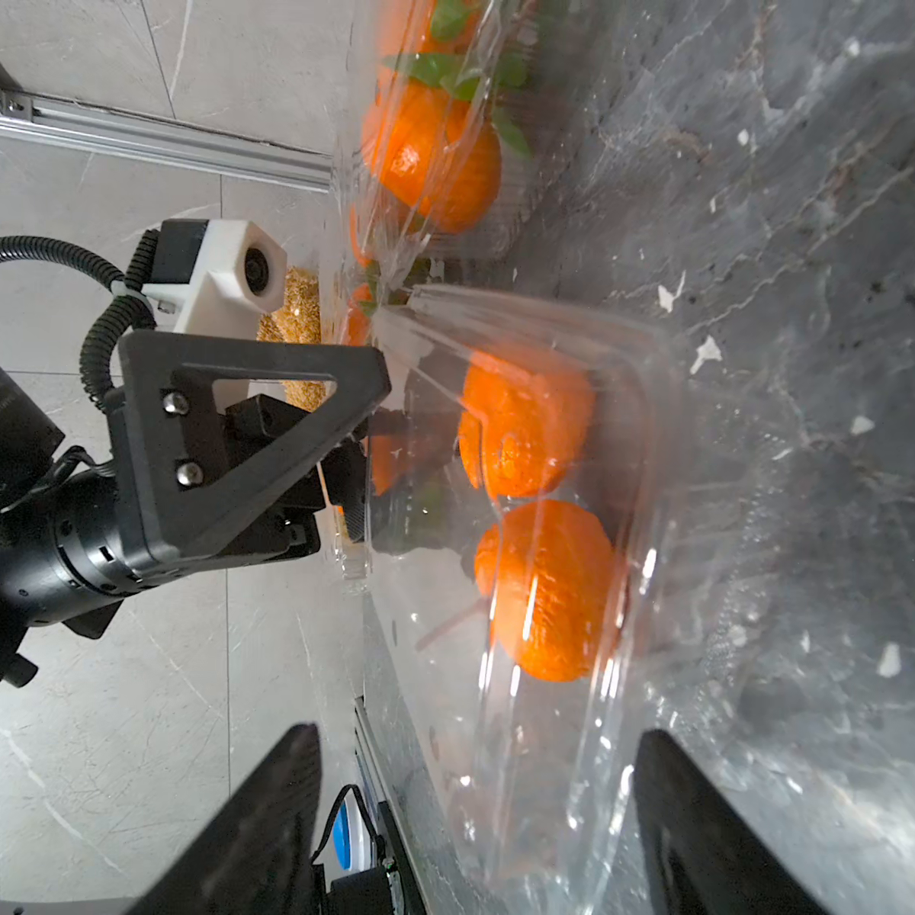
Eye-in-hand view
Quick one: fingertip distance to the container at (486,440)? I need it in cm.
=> 9.8 cm.
